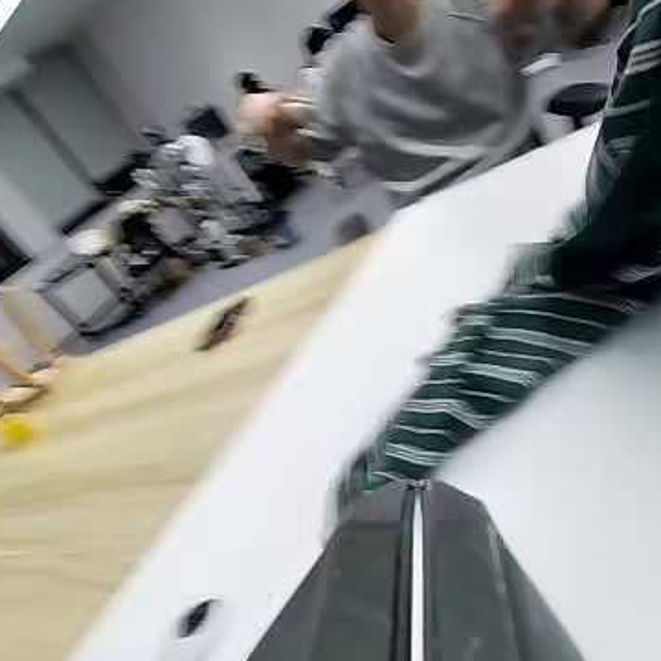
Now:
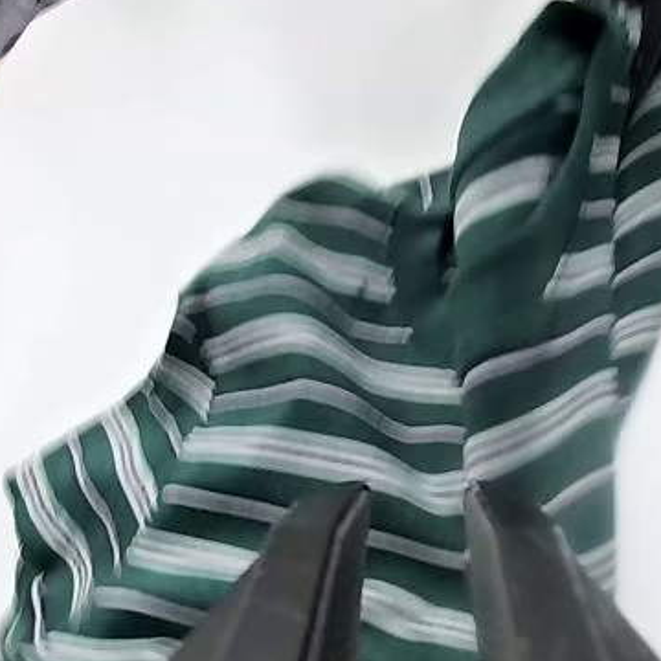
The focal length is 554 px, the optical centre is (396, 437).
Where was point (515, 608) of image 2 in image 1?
on the gripper
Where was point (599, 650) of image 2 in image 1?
on the gripper
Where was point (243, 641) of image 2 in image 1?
on the gripper
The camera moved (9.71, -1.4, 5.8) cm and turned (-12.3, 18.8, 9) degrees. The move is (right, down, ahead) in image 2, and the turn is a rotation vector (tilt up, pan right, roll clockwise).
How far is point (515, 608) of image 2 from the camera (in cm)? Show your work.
Match in image 1: it moves with the camera, so can't triangulate
Estimated depth: about 6.4 cm
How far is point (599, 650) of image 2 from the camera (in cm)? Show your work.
Match in image 1: it moves with the camera, so can't triangulate
Estimated depth: about 6.0 cm
